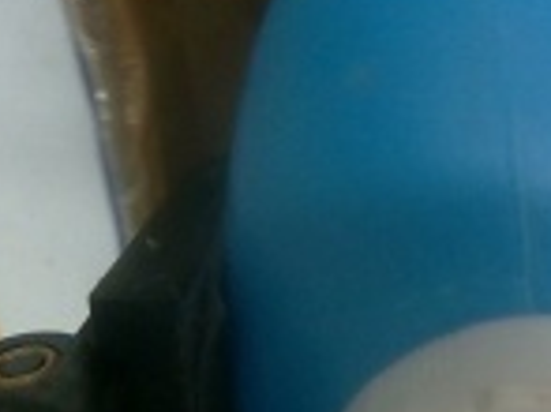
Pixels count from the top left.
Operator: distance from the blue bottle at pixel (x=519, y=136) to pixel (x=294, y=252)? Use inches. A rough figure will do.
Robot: 1 inch
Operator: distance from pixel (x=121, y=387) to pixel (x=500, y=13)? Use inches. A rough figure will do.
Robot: 2 inches
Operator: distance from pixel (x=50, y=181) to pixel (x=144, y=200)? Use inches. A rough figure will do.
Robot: 9 inches
